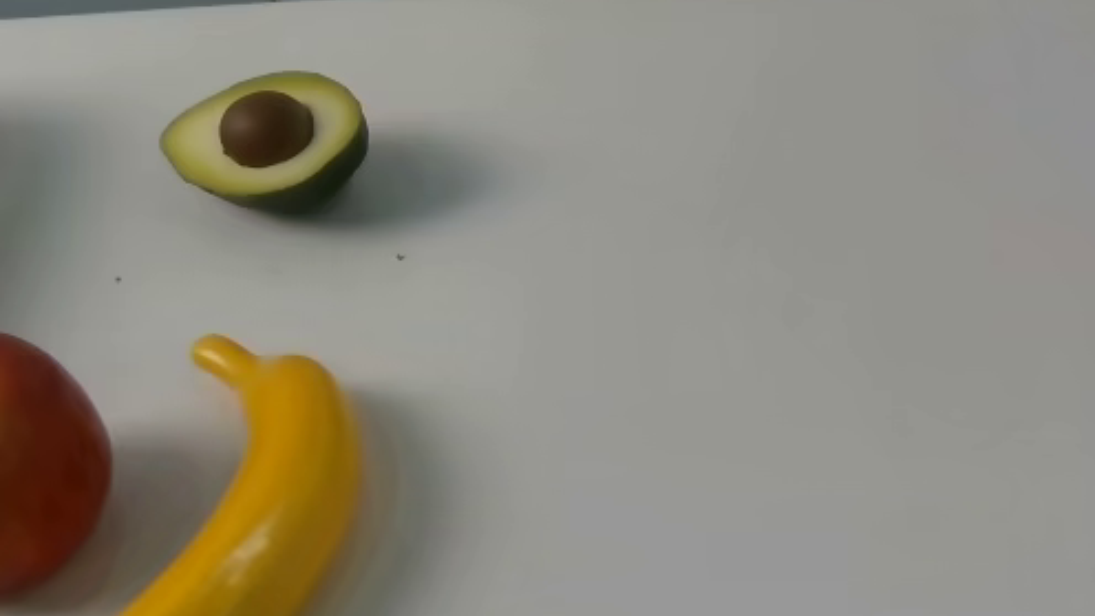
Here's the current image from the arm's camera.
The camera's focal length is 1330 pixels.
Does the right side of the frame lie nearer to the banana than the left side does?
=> no
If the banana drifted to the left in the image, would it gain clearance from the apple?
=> no
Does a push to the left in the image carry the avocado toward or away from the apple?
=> toward
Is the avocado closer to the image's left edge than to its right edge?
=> yes
